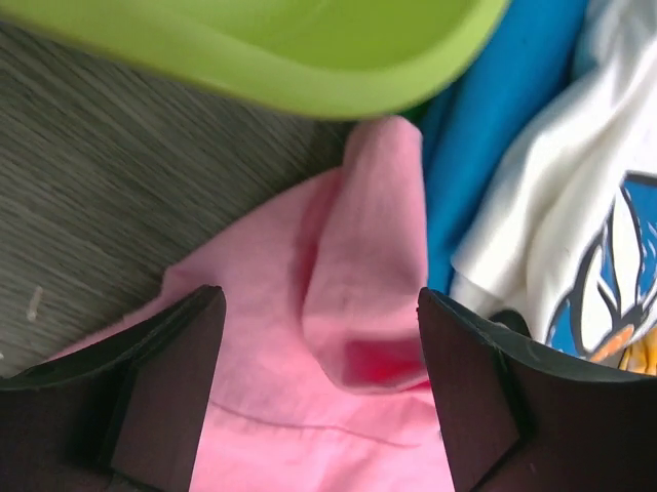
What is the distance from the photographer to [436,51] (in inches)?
3.69

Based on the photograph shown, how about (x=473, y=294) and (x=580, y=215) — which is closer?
(x=580, y=215)

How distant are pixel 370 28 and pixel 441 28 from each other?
0.086 ft

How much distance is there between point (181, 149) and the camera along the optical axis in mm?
137

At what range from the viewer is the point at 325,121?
0.551ft

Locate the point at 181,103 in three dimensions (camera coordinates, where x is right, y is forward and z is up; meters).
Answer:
(-0.049, 0.134, 0.049)

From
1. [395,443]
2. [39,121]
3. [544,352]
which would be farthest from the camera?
[395,443]

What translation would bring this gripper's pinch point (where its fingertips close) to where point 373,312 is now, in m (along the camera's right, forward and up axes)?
(0.021, 0.011, -0.007)

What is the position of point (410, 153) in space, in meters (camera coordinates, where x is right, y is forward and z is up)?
(0.029, 0.146, 0.034)

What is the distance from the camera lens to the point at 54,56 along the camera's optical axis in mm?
112

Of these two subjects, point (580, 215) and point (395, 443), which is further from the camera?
point (395, 443)

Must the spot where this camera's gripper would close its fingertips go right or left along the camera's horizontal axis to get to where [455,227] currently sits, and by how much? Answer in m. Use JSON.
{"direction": "right", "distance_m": 0.053}

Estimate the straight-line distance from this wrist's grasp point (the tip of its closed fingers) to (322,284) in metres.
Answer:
0.01

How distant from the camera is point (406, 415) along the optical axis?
0.804ft

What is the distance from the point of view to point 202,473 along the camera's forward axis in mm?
169

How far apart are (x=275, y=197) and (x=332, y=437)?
132 millimetres

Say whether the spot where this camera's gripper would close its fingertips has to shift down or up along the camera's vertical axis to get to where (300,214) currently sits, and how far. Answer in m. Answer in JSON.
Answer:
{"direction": "up", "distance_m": 0.032}

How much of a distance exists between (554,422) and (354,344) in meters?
0.11

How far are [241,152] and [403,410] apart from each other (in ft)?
0.59

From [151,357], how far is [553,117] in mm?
150

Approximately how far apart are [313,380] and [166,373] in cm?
10.9

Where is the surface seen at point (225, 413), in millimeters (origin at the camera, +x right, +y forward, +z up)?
(-44, 170, -70)

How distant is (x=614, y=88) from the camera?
0.14 meters

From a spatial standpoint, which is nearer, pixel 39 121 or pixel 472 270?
pixel 39 121

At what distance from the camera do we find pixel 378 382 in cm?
16.9

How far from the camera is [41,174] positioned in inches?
4.54

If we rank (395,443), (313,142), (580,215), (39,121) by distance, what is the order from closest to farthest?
(39,121) < (580,215) < (313,142) < (395,443)
